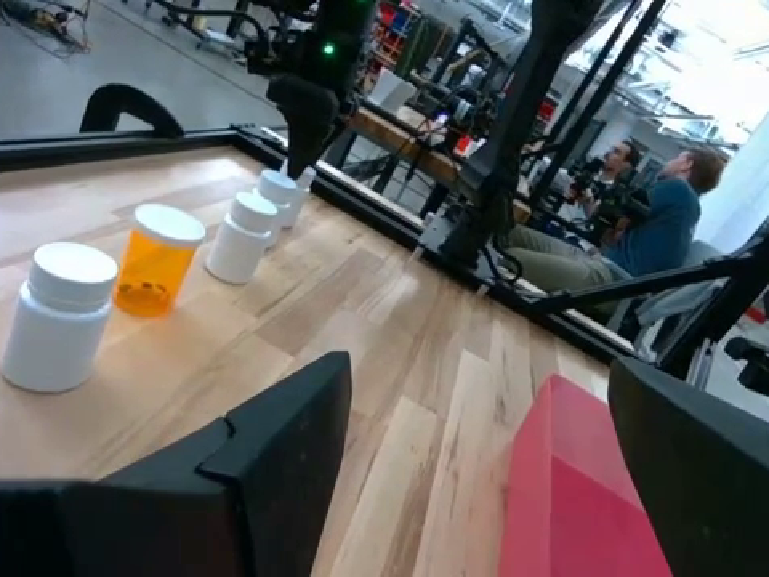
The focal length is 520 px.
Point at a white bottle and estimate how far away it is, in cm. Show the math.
Location: (61, 314)
Edge pixels: (43, 392), (78, 243)
Span in pixels = √((78 - 43)² + (392 - 243)²) = 153 px
Actual span ≈ 7.8 cm
Distance from the camera = focal length · actual span / span in pixels = 520 · 7.8 / 153 = 26.5 cm
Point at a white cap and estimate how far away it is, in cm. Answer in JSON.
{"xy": [169, 225], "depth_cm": 33.8}
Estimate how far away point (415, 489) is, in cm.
34.6
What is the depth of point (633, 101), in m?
4.637
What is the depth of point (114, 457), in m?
0.256
